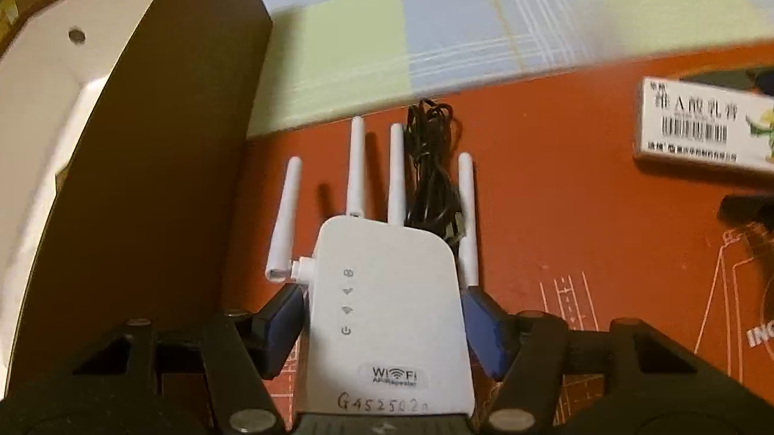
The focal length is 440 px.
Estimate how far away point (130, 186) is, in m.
0.168
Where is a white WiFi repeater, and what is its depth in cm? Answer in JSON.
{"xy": [386, 344], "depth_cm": 13.2}
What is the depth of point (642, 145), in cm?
18.9
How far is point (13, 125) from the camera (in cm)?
30.0
